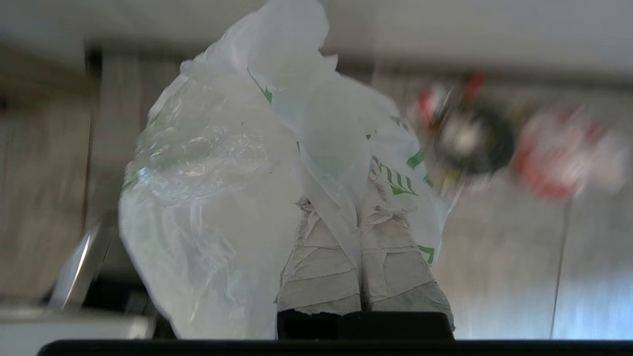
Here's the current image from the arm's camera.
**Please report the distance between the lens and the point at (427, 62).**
about 27.8 inches

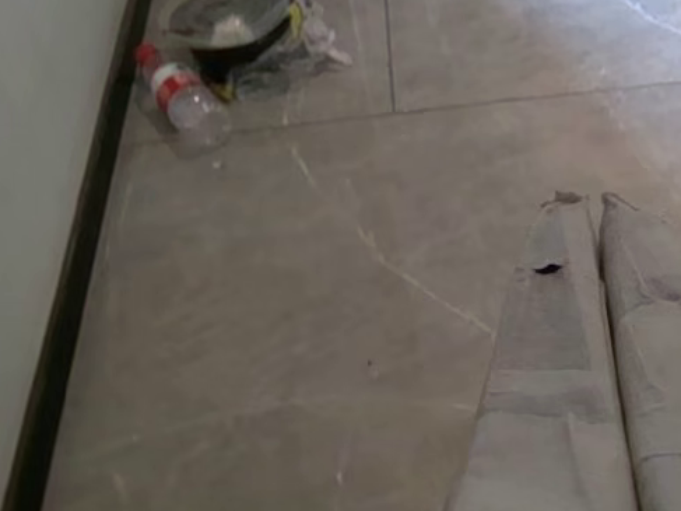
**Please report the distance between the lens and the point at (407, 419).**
about 35.4 inches

